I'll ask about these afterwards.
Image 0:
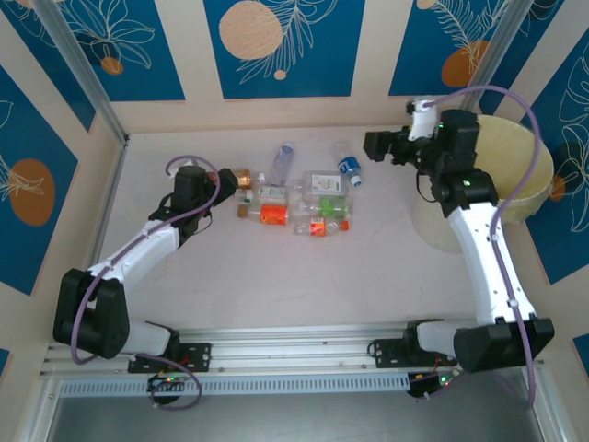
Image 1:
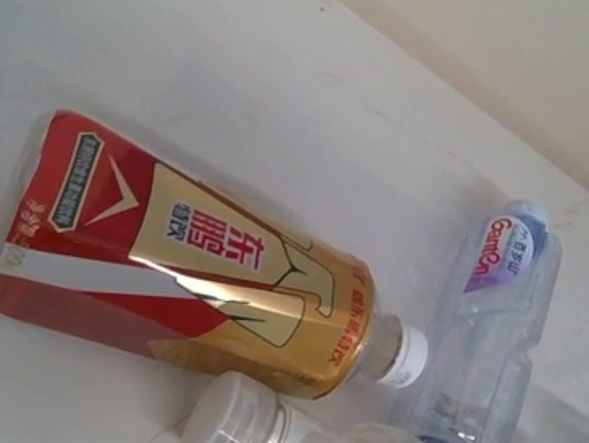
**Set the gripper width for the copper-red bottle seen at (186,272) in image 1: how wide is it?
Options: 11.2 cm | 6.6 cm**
6.6 cm

